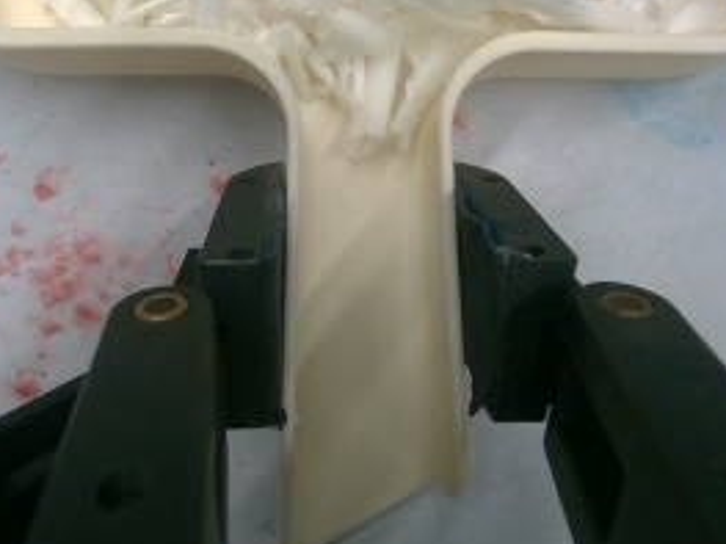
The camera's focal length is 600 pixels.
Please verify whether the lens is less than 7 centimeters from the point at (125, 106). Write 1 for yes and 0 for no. 0
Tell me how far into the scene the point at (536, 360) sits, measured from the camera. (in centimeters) I'd estimate 7.4 centimeters.
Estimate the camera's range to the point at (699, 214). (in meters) 0.114 meters.
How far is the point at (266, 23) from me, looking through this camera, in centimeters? Somewhere near 9.1 centimeters.
